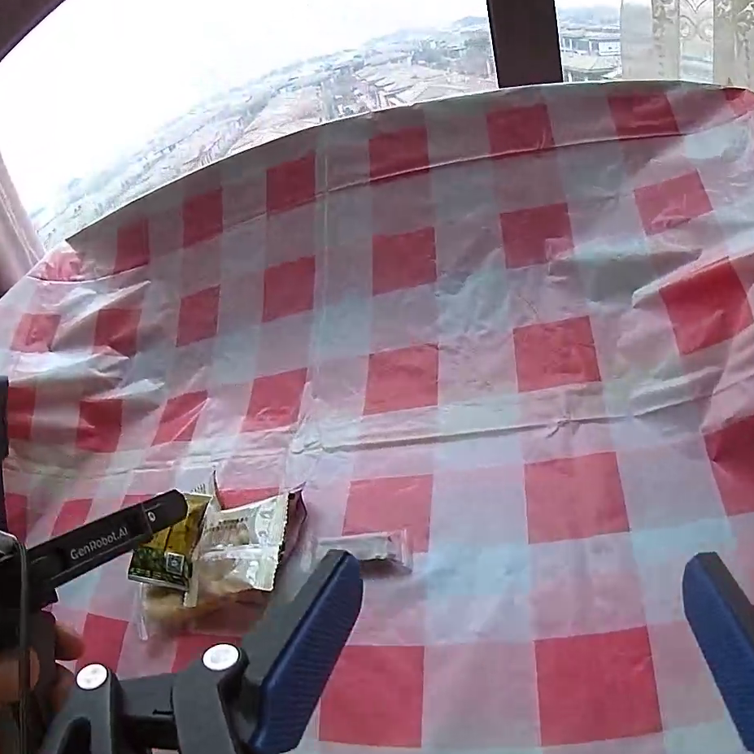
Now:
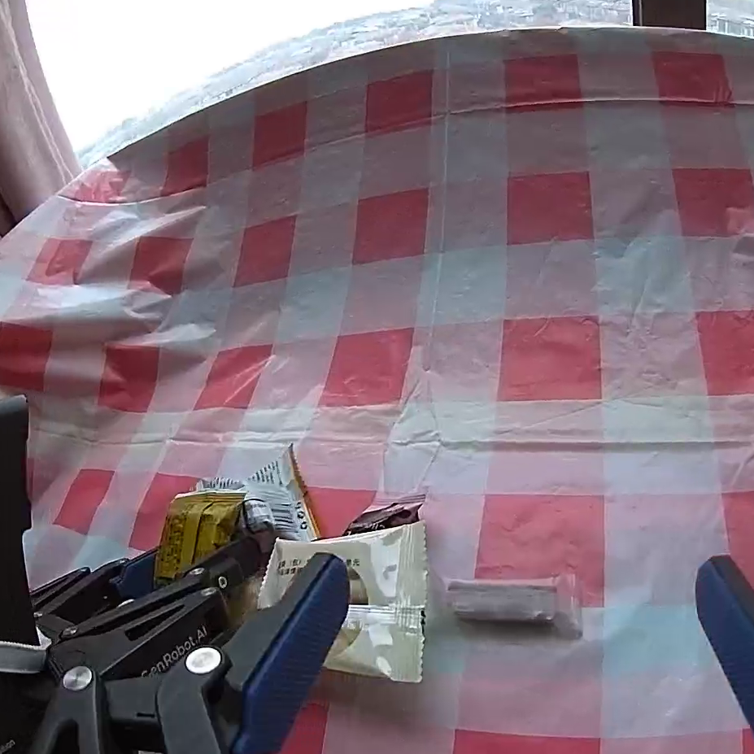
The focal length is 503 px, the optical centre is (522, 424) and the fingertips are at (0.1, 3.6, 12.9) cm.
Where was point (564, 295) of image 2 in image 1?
[413, 329]
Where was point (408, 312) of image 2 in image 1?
[302, 356]
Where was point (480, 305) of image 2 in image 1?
[352, 345]
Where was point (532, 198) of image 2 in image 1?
[391, 254]
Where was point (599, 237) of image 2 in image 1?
[440, 280]
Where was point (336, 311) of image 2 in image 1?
[251, 360]
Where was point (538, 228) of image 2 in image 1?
[395, 278]
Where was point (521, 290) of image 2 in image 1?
[382, 330]
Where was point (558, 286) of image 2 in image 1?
[409, 323]
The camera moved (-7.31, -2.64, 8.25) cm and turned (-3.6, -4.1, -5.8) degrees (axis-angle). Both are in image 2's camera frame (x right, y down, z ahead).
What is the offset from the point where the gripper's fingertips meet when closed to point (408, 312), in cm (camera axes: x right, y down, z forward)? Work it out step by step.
In image 1: (302, 356)
Lens distortion: too large to triangulate
Depth ≈ 30.9 cm
Right of the camera ≈ -7.2 cm
Down from the camera ≈ -7.1 cm
Offset = (right, down, depth) - fingertips = (-7.2, -7.1, 30.9) - (0.1, 3.6, 12.9) = (-7.3, -10.7, 18.0) cm
Would closing now pinch that exact spot? no
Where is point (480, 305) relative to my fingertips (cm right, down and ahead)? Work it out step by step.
In image 1: (352, 345)
Lens distortion: too large to triangulate
Depth ≈ 30.0 cm
Right of the camera ≈ -2.6 cm
Down from the camera ≈ -7.3 cm
Offset = (right, down, depth) - fingertips = (-2.6, -7.3, 30.0) - (0.1, 3.6, 12.9) = (-2.7, -10.9, 17.1) cm
Would closing now pinch that exact spot? no
